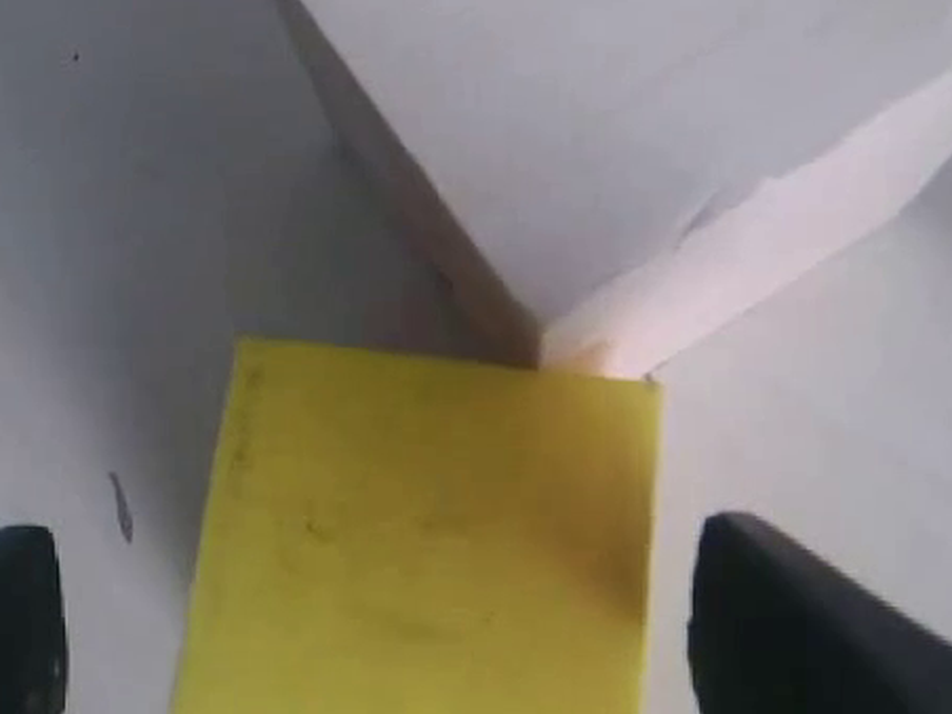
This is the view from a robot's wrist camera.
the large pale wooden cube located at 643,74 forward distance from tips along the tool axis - 3 cm
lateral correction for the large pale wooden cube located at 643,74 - right
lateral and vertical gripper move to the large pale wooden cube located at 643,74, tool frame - right 3 cm / up 6 cm
